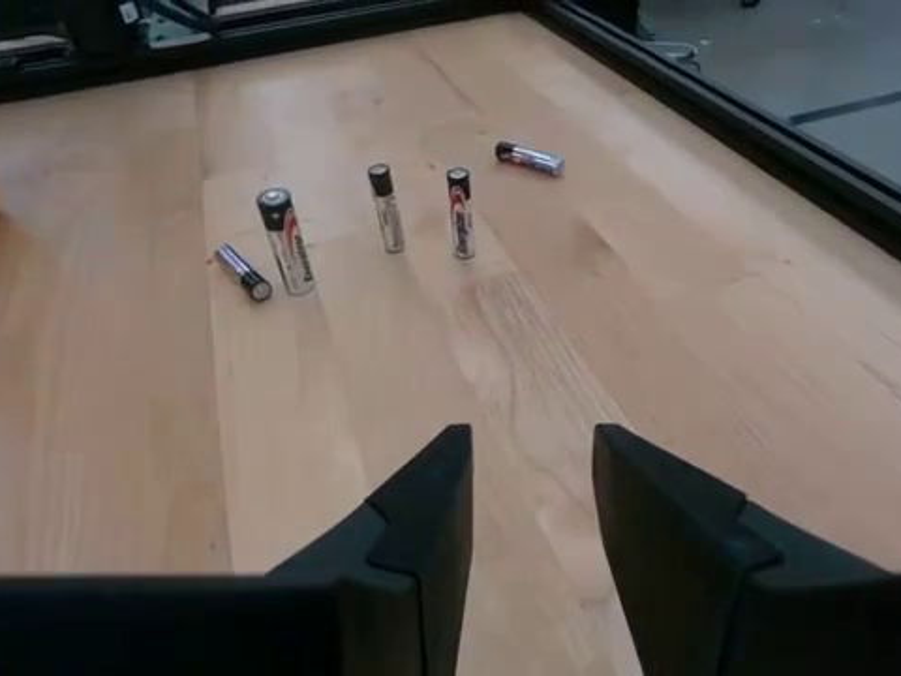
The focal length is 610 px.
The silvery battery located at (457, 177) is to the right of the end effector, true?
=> Nope.
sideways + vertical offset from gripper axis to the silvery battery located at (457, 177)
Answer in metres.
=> 0.020 m left; 0.028 m up.
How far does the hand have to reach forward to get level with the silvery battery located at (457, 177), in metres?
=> Approximately 0.176 m.
